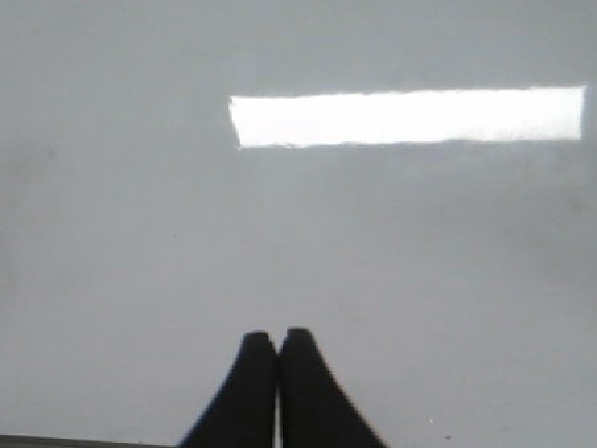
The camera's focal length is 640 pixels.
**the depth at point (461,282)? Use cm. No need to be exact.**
29 cm

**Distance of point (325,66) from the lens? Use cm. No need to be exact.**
33 cm

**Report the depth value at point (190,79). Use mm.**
335 mm

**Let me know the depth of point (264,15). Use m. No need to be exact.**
0.34 m

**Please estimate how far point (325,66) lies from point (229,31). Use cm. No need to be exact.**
6 cm

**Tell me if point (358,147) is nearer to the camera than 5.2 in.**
no

